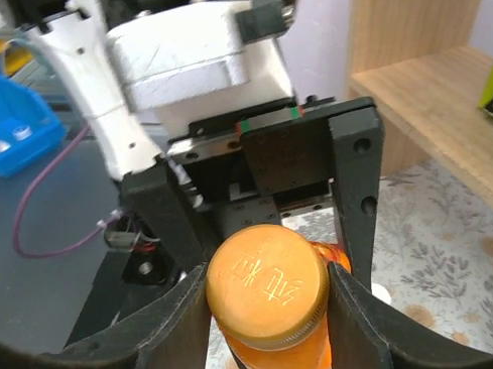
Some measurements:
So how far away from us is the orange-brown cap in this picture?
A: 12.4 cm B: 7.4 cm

A

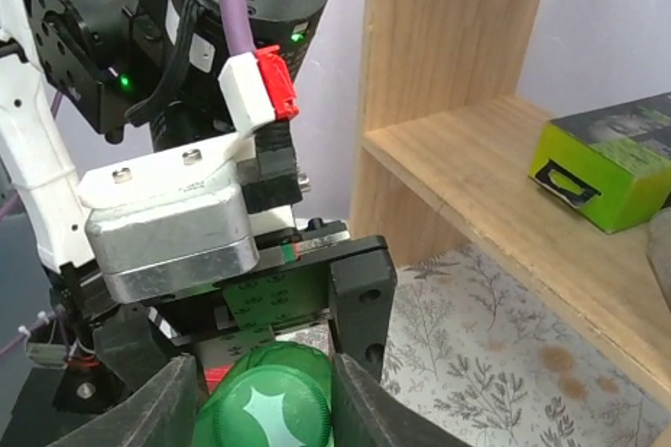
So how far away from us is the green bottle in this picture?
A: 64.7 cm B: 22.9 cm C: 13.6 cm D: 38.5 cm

C

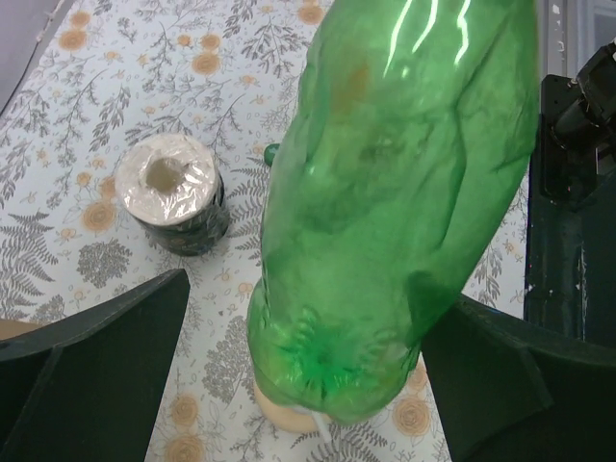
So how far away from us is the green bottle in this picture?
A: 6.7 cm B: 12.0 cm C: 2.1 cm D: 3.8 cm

A

